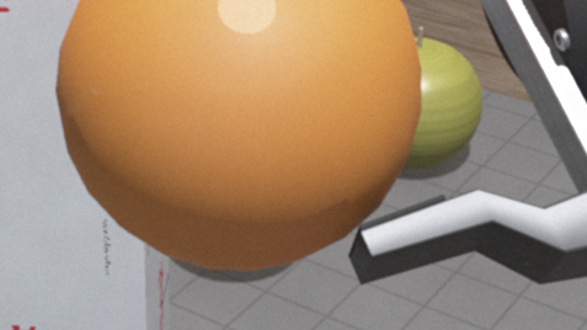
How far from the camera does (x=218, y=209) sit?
272 mm

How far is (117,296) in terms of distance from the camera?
0.477 m

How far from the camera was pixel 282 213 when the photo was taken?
27.5 centimetres

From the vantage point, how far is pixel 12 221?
462 mm

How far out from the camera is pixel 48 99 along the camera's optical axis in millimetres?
437

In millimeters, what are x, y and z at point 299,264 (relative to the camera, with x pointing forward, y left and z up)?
(631, -3, -47)

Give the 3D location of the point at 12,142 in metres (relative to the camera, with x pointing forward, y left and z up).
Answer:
(0.446, 0.094, 0.008)

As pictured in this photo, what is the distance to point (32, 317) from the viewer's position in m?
0.484

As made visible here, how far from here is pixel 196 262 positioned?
293 mm

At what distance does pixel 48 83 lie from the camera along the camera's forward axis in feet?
1.425
